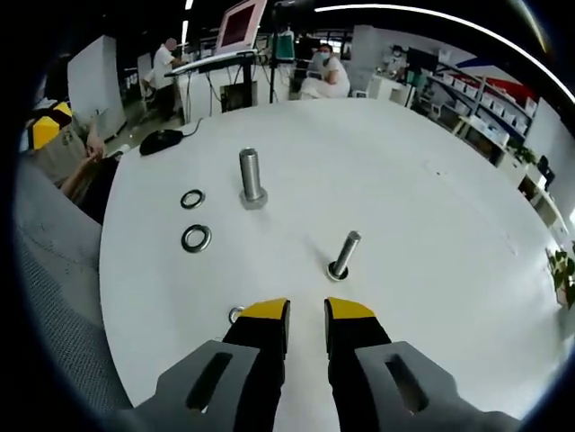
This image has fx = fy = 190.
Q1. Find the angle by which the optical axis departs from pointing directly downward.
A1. 41 deg

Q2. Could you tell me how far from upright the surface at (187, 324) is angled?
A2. 90 deg

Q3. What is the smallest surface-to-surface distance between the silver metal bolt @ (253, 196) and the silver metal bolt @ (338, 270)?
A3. 10.1 cm

